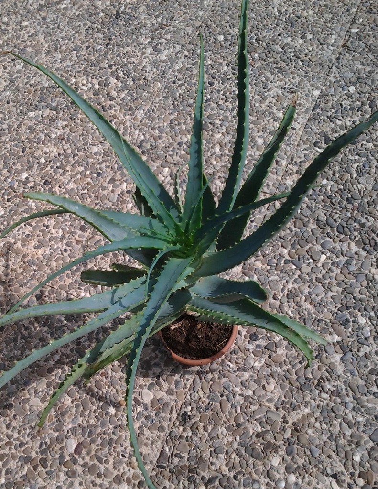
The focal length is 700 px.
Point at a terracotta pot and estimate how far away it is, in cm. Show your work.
Pixel: (207, 359)
Endpoints: (173, 358), (232, 344)
Size in the image = √((232 - 173)² + (358 - 344)²) = 61 px
Real size ≈ 14.8 cm
Distance = focal length · real size / size in the image = 700 · 14.8 / 61 = 169.8 cm
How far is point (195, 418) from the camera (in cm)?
171.2
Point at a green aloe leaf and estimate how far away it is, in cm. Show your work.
Pixel: (195, 157)
Endpoints: (189, 231), (201, 36)
Size in the image = √((201 - 189)² + (231 - 36)²) = 195 px
Real size ≈ 39.3 cm
Distance = focal length · real size / size in the image = 700 · 39.3 / 195 = 141.1 cm
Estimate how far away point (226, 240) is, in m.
1.499
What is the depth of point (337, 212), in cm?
197.9
